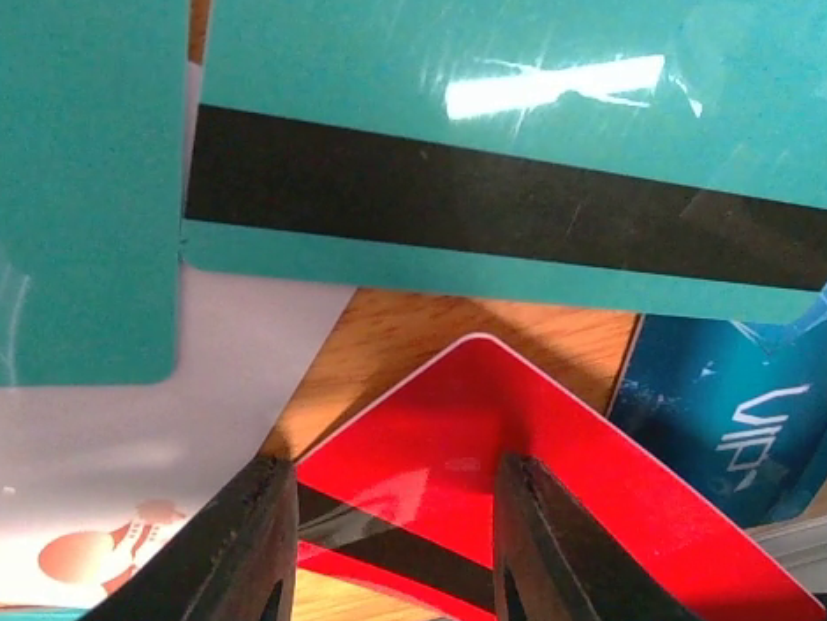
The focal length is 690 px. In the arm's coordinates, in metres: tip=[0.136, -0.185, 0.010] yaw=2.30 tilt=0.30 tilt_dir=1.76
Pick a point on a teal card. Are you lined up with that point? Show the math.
Teal card: at (597, 69)
Spot straight below the gripper: (389, 474)
Error right in the image ≈ 0.021 m
Error up in the image ≈ 0.059 m
Image right, in the arm's axes = (cos(yaw), sin(yaw)) = (cos(2.30), sin(2.30)) = (-0.666, 0.746)
Image up, in the arm's axes = (-sin(yaw), cos(yaw)) = (-0.746, -0.666)
Move = error right × image right + error up × image up = 0.021 × (-0.666, 0.746) + 0.059 × (-0.746, -0.666) = (-0.058, -0.024) m
Target = tip + move = (0.136, -0.185) + (-0.058, -0.024) = (0.078, -0.209) m
Length of the move = √((-0.058)² + (-0.024)²) = 0.063 m
Lined up (within 0.02 m)? 0.063 ≥ 0.02, so no
